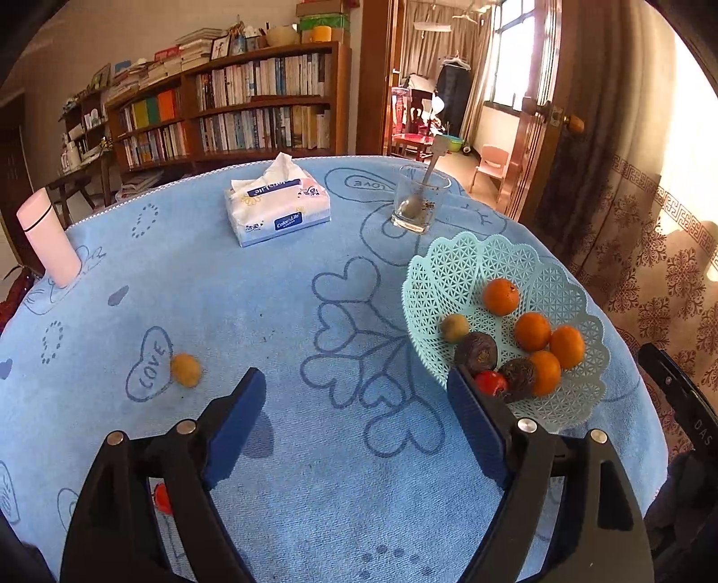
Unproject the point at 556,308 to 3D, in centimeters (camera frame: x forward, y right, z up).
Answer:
(24.5, 22.0, -1.4)

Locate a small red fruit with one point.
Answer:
(162, 499)

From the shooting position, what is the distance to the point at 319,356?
228mm

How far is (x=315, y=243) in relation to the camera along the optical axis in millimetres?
327

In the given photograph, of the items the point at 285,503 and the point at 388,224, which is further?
the point at 388,224

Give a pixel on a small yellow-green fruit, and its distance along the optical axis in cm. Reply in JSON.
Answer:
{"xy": [453, 328], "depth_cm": 23.1}

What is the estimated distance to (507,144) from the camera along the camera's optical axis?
8.670 feet

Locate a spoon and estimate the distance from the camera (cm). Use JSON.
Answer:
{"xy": [430, 170], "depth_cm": 35.4}

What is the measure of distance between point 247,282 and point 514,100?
3.676 m

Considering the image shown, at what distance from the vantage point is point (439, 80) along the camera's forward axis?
3.299 m

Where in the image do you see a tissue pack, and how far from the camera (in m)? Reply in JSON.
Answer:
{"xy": [278, 209], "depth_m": 0.314}

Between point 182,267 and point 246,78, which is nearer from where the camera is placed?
point 182,267

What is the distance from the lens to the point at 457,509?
0.469 feet

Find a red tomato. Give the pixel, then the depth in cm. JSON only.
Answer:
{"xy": [489, 382], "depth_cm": 18.1}

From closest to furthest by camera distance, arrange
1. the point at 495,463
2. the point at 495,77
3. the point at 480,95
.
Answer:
the point at 495,463, the point at 495,77, the point at 480,95

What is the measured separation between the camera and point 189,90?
938 millimetres

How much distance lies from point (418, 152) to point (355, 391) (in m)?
2.743

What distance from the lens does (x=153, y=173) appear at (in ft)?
4.600

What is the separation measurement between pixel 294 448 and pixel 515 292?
246 mm

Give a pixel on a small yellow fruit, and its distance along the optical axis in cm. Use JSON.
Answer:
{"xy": [186, 369], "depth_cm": 18.6}

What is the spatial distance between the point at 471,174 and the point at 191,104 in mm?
3034

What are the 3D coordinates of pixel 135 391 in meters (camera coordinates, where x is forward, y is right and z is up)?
(0.180, -0.201, -0.087)

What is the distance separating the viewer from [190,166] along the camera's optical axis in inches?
49.03
